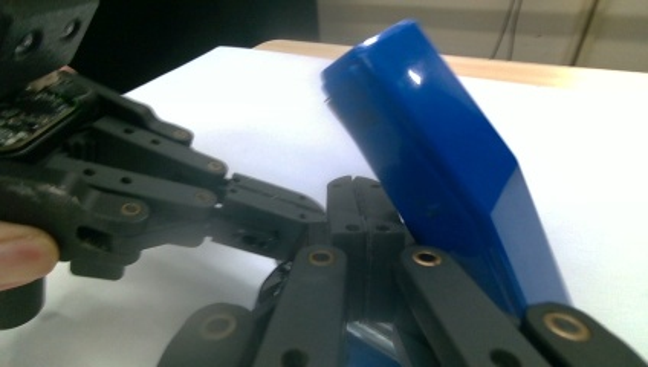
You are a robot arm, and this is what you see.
3D dist point (72, 150) to the blue top cover at (436, 161) (millimeters)	119
camera range to the blue top cover at (436, 161) (millimeters)	66
distance between point (162, 167) and point (373, 231) (millimeters)	91
point (101, 233) to point (97, 97) dist (millimeters)	59
distance camera to point (72, 150) (millimeters)	114
point (101, 233) z distance from camera (millimeters)	98
point (97, 97) depth from viewpoint (millimeters)	126
